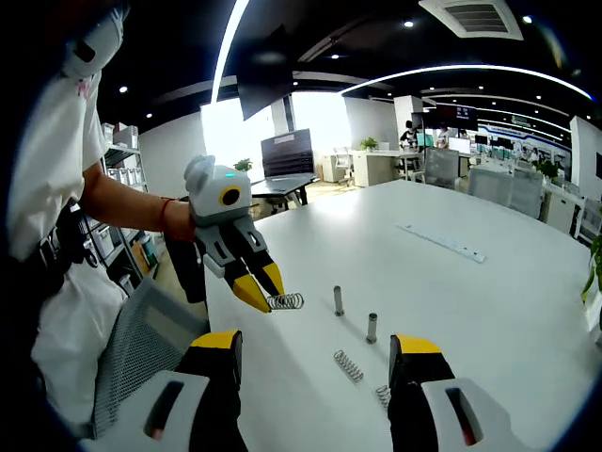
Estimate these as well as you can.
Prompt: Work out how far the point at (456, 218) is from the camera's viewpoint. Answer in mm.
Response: 559 mm

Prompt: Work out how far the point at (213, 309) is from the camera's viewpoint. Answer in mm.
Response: 364 mm

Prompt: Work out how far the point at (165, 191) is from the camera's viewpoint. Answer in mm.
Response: 3115 mm

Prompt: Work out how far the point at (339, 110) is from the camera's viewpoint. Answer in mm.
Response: 4186 mm

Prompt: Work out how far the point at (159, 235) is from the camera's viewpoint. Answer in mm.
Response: 2863 mm

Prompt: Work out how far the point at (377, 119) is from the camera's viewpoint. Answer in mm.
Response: 4610 mm

